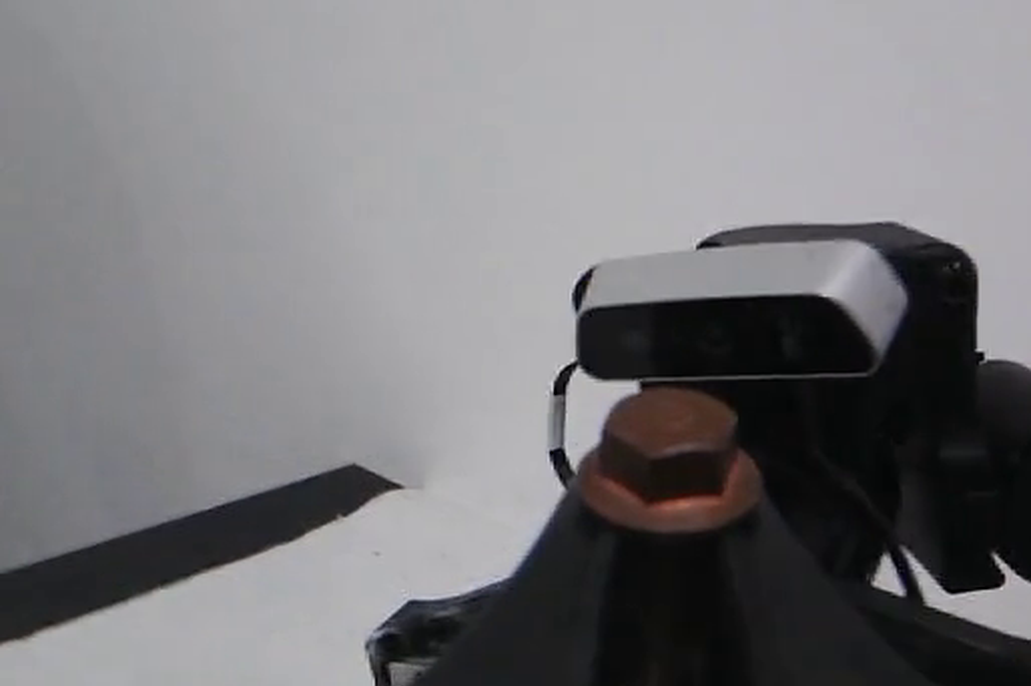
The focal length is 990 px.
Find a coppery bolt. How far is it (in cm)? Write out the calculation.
Position in the image: (666, 448)
Edges: (598, 445), (735, 445)
Apparent span = 735 - 598 = 137 px
Physical span ≈ 1.4 cm
Distance = focal length · physical span / apparent span = 990 · 1.4 / 137 = 10.1 cm
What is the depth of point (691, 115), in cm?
73.9
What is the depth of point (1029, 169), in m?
0.63
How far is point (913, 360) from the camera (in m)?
0.26
